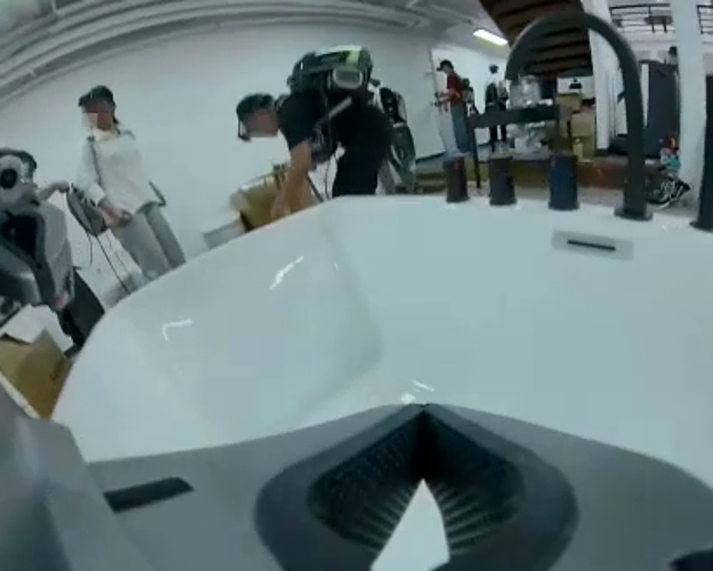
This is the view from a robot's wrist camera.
Operator: Does the gap between the lens and pixel (538,126) exceed 40 inches?
Options: Yes | No
Robot: Yes
Operator: Does the gap between the lens and pixel (661,199) exceed 20 inches?
Options: No | Yes
Robot: Yes
Operator: Does the gap between the lens and pixel (453,103) exceed 80 inches?
Options: Yes | No
Robot: Yes
Operator: Does the gap between the lens and pixel (293,100) exceed 100 inches?
Options: Yes | No
Robot: No
Operator: Does the gap between the lens and pixel (588,401) exceed 5 inches?
Options: No | Yes
Robot: Yes
Operator: Does the gap between the lens and pixel (253,288) exceed 34 inches?
Options: Yes | No
Robot: No
Operator: I want to know how far pixel (293,100) is from pixel (588,401).
Options: 28.7 inches | 135.1 inches | 62.3 inches
Robot: 62.3 inches
Operator: How far does the camera sit from pixel (240,416)?
Options: 24.3 inches | 41.4 inches
Robot: 24.3 inches
